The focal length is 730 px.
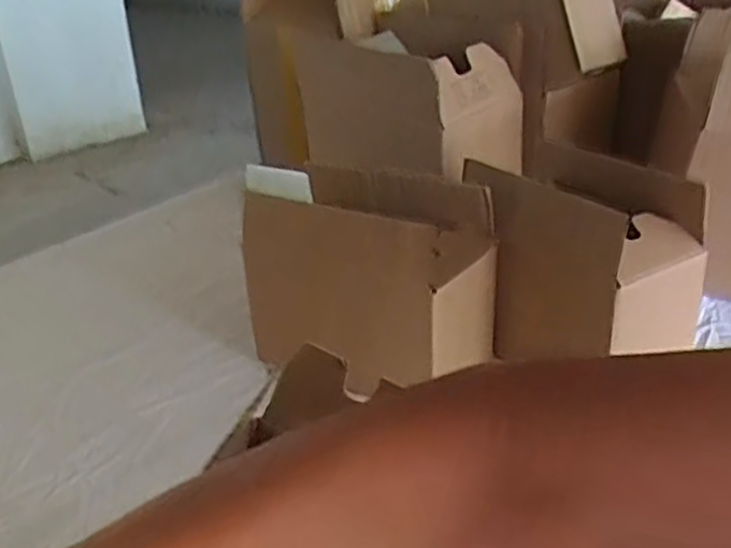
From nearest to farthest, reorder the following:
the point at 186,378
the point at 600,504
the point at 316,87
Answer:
the point at 600,504 < the point at 186,378 < the point at 316,87

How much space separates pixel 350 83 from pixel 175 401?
0.459m

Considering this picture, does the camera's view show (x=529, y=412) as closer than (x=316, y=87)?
Yes

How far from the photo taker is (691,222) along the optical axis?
62.6cm

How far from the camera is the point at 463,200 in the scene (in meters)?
0.574

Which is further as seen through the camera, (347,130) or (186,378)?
(347,130)

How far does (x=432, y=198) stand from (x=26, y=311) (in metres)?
0.461

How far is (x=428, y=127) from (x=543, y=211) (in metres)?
0.254

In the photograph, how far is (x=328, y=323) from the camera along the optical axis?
0.596 m

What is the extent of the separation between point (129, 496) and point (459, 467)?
36.9cm

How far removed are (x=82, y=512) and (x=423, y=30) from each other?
0.780 metres

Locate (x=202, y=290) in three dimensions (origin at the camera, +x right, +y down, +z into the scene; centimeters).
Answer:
(-17.7, 1.8, 79.5)

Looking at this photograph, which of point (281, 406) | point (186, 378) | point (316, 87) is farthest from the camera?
point (316, 87)

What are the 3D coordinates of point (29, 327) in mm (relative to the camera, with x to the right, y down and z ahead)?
(-341, 54, 744)

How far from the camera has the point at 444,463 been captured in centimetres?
23.1

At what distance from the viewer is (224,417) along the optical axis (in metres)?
0.569

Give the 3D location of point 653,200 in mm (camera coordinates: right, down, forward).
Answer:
(236, -60, 600)

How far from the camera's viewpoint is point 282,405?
0.383 metres

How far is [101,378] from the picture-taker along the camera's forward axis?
2.176 feet

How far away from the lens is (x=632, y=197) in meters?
0.610

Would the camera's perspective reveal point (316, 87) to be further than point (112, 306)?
Yes

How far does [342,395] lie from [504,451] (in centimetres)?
15.3

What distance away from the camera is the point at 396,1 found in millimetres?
1039
